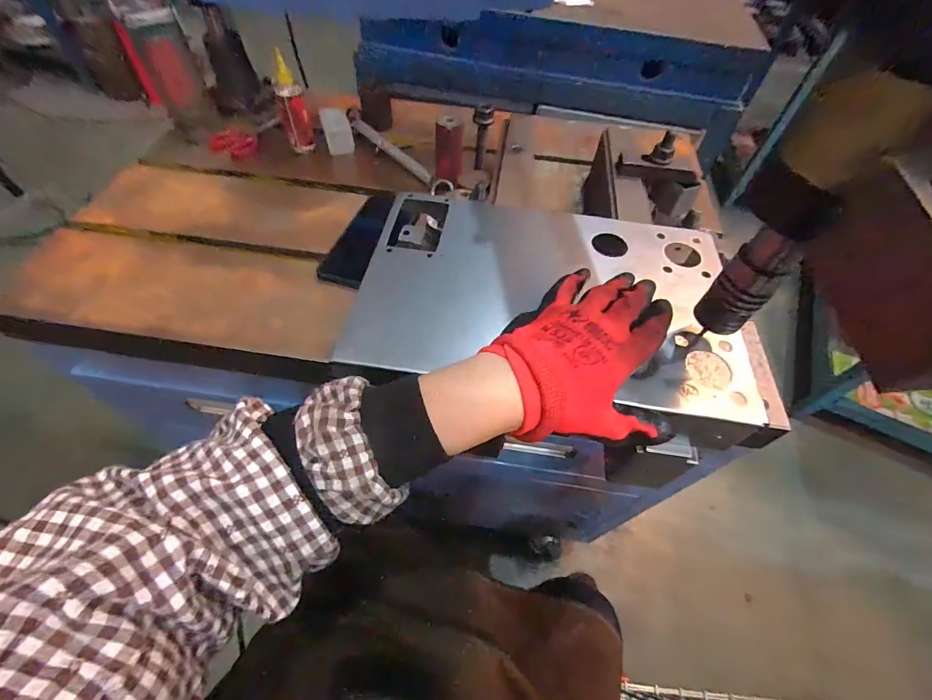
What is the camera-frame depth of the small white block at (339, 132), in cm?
66.5
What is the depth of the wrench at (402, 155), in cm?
63.4
